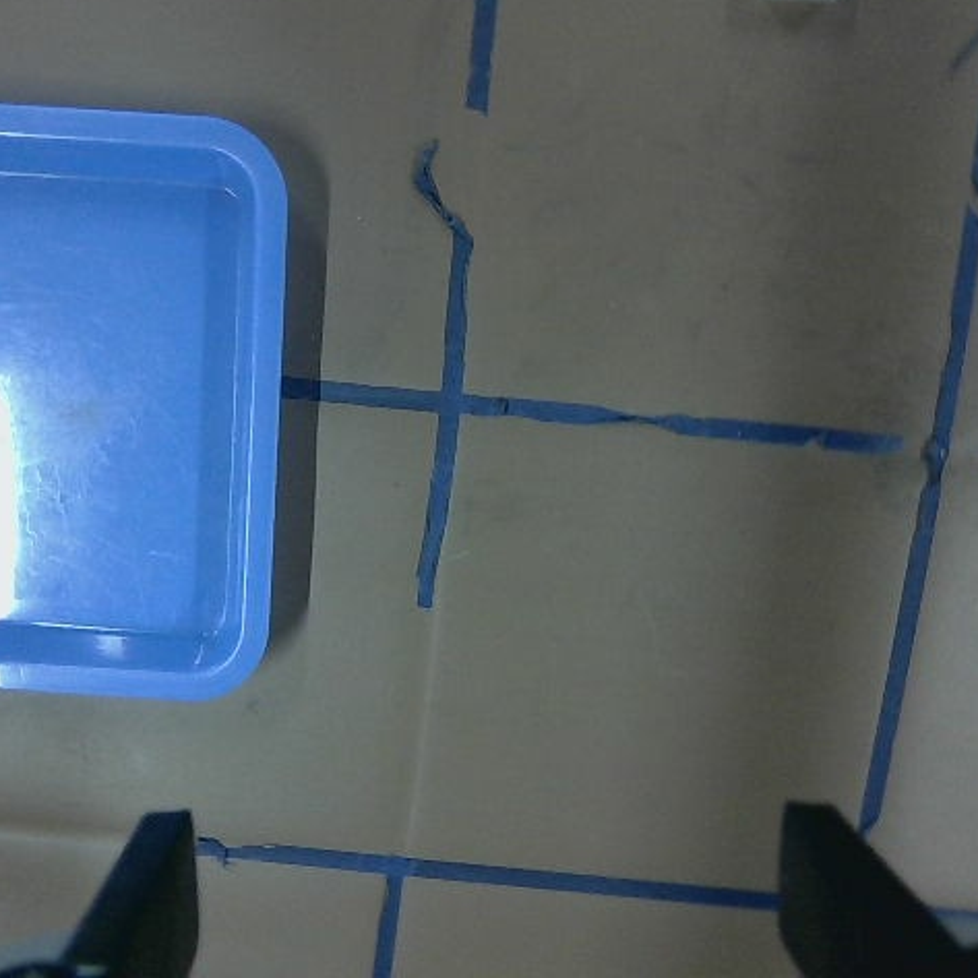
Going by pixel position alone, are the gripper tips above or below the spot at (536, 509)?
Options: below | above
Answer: below
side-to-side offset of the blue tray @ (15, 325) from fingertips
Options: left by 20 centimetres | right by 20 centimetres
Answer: left by 20 centimetres
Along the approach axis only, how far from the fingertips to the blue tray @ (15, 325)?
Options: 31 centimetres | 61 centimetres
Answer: 31 centimetres
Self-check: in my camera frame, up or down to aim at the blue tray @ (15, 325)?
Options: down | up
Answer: up
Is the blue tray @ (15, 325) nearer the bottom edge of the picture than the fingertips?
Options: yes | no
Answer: no
